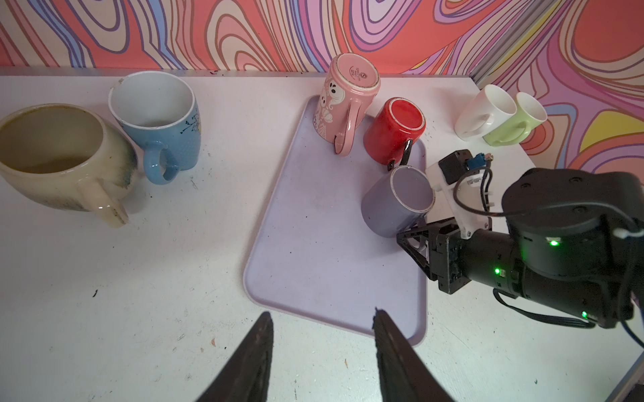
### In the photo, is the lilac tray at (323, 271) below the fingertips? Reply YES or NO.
NO

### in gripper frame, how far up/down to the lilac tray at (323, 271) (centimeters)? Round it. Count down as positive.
15

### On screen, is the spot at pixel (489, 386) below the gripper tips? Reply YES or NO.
YES

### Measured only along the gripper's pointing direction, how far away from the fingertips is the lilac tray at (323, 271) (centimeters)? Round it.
18

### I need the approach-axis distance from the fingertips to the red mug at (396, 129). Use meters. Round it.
0.33

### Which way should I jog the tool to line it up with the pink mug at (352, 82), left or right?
right

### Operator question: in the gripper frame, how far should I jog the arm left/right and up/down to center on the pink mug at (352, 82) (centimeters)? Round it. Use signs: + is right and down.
5, -8

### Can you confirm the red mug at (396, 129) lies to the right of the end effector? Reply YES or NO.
YES

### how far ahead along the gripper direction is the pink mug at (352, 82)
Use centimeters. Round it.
32

